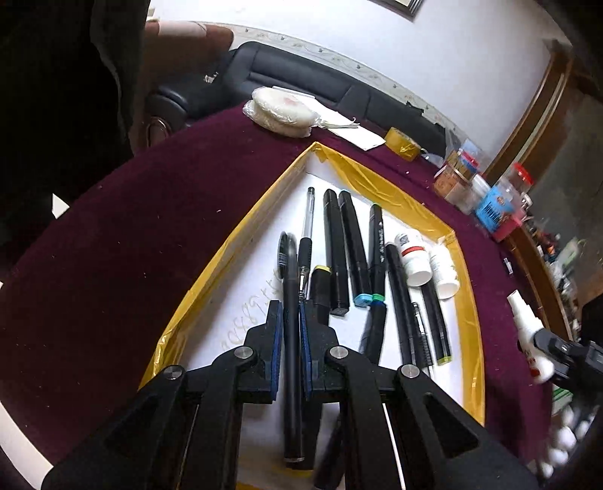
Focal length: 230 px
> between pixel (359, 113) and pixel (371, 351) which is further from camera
pixel (359, 113)
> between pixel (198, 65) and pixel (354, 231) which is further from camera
pixel (198, 65)
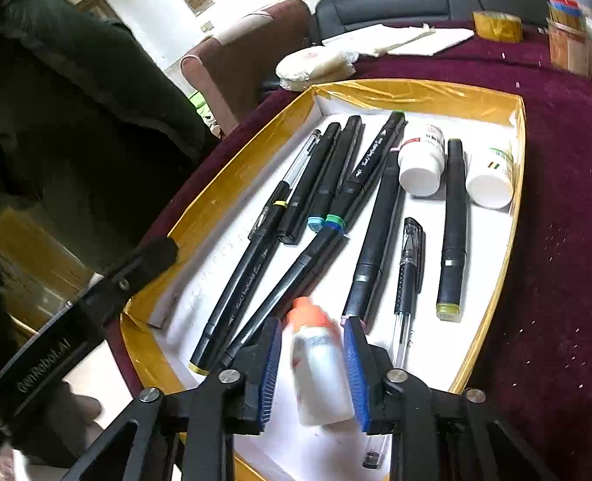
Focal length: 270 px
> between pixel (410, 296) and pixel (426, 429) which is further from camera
pixel (410, 296)
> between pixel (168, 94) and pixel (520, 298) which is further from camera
pixel (168, 94)
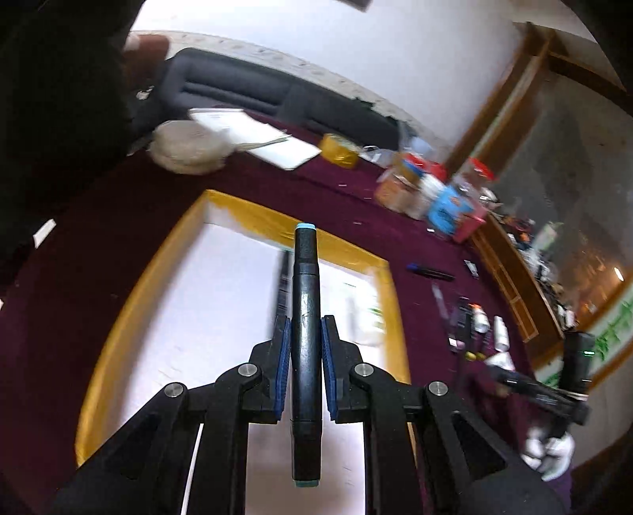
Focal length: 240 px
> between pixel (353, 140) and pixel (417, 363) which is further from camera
pixel (353, 140)
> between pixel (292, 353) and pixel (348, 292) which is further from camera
pixel (348, 292)
